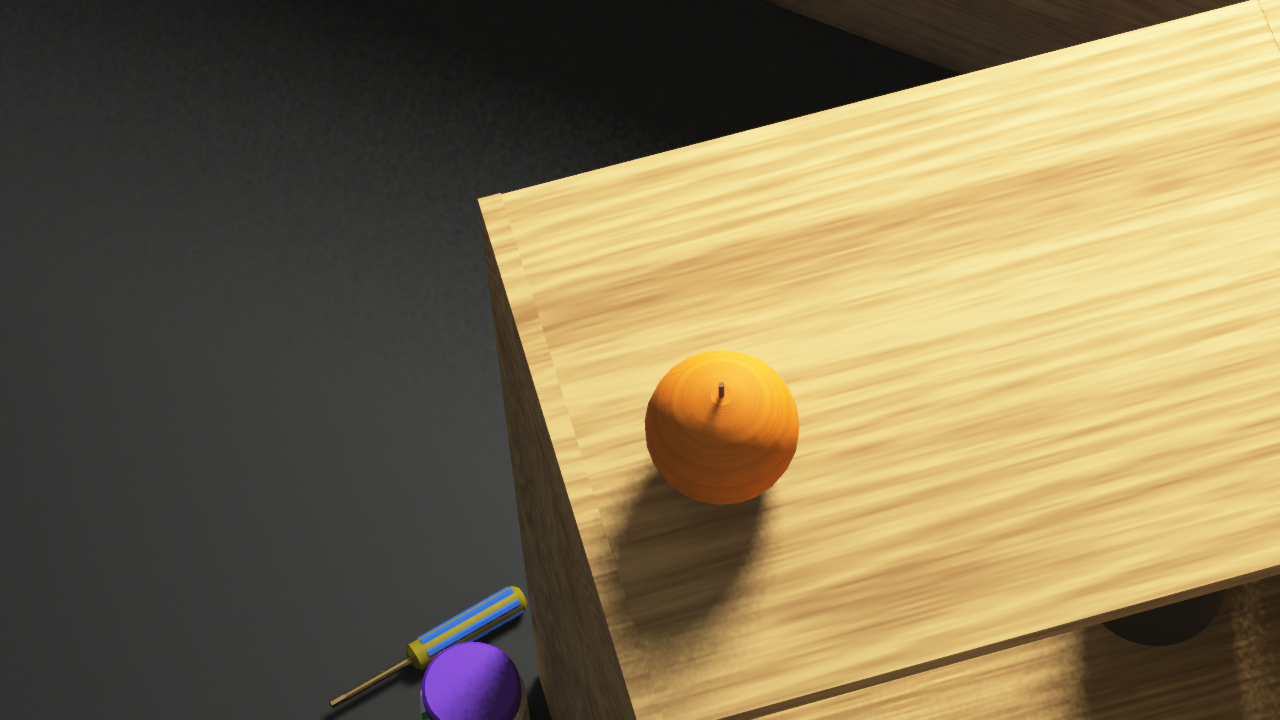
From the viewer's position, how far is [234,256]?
7.887 ft

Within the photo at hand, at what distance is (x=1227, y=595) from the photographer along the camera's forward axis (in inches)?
77.27

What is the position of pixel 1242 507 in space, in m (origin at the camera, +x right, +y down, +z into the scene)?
(0.266, 0.065, 1.676)

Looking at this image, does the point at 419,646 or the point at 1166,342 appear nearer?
the point at 1166,342

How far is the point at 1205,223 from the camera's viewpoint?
5.717 feet

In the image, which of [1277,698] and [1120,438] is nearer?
[1120,438]

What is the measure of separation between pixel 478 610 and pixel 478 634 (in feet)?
0.047

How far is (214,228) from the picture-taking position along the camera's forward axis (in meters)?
2.414

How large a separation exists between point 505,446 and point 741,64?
31.1 cm

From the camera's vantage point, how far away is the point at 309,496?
7.630 feet

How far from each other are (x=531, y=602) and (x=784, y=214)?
1.539 ft

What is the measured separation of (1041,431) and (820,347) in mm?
107

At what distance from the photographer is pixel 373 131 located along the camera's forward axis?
2443 mm

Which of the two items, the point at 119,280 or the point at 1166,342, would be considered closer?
the point at 1166,342

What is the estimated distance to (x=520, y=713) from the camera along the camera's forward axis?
217.5 centimetres

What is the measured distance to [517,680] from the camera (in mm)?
2165

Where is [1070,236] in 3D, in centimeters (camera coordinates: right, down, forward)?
(19.8, -5.7, 174.1)

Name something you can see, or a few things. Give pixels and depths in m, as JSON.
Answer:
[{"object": "screwdriver", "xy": [451, 635], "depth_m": 2.262}]
